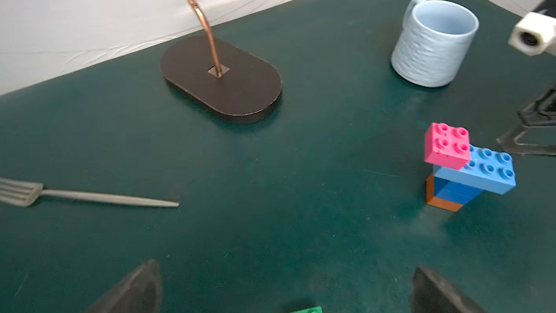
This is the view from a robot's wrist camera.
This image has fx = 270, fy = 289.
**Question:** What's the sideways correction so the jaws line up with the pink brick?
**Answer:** Right 14.4 centimetres

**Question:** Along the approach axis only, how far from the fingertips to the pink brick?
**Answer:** 14.6 centimetres

